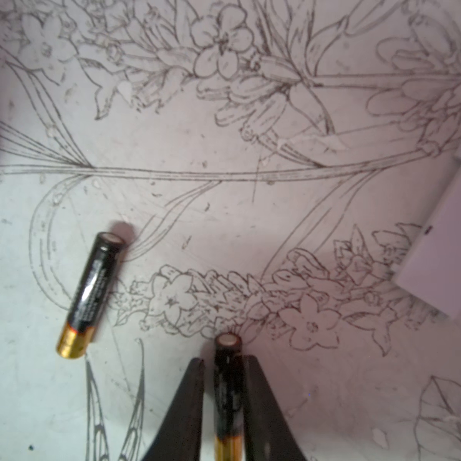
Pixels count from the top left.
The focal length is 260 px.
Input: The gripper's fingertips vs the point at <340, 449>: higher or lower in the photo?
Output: In the photo, the gripper's fingertips appear higher than the point at <340, 449>.
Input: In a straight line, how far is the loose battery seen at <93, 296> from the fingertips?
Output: It's 5.3 cm.
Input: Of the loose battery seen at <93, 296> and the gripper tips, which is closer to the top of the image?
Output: The loose battery seen at <93, 296> is closer to the top edge than the gripper tips.
